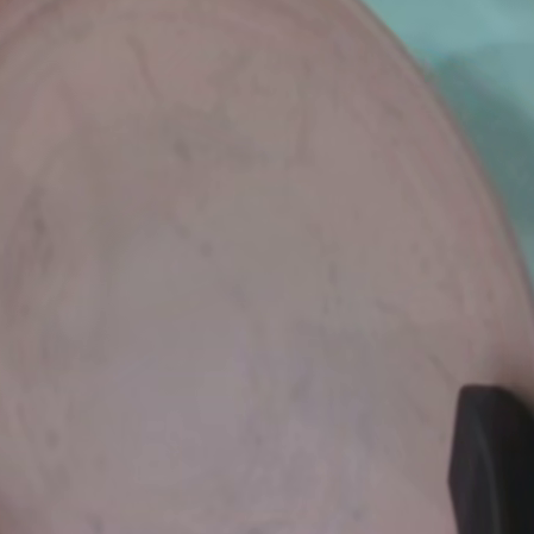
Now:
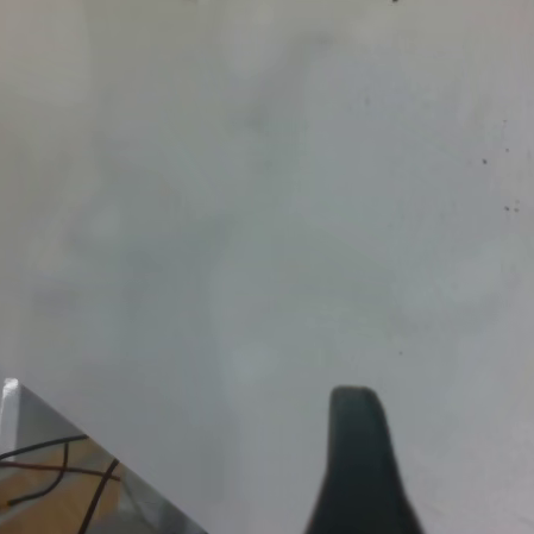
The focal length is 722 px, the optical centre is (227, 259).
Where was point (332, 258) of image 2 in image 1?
out of view
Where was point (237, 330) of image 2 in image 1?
out of view
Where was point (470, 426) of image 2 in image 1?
out of view
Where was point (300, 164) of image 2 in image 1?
out of view
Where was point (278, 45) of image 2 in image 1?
out of view
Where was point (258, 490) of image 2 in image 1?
out of view
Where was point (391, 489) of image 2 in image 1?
on the gripper
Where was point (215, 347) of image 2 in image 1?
out of view
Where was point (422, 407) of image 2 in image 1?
out of view
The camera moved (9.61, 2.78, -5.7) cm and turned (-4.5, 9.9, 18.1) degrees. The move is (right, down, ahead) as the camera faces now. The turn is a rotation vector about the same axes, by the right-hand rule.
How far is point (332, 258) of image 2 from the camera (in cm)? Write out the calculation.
Same point in image 1: out of view, so can't triangulate
Estimated depth ≈ 27.4 cm
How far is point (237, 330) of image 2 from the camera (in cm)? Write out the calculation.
Same point in image 1: out of view, so can't triangulate
Estimated depth ≈ 31.3 cm
